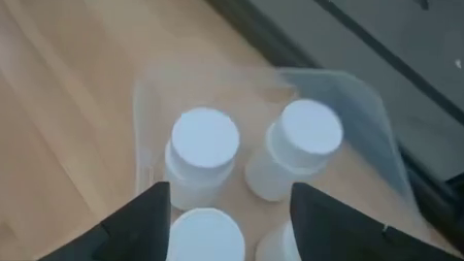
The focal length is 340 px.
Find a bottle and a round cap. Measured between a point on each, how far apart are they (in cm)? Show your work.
Bottle: at (304, 134), depth ≈ 17.8 cm
Round cap: at (205, 245), depth ≈ 14.9 cm
Difference across the image ≈ 7.3 cm
Depth difference = 17.8 - 14.9 = 2.9 cm
Distance = √(difference across the image² + depth difference²) = √(7.3² + 2.9²) = 7.9 cm
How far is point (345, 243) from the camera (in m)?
0.072
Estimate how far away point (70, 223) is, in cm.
21.4
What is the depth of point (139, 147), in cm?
24.5
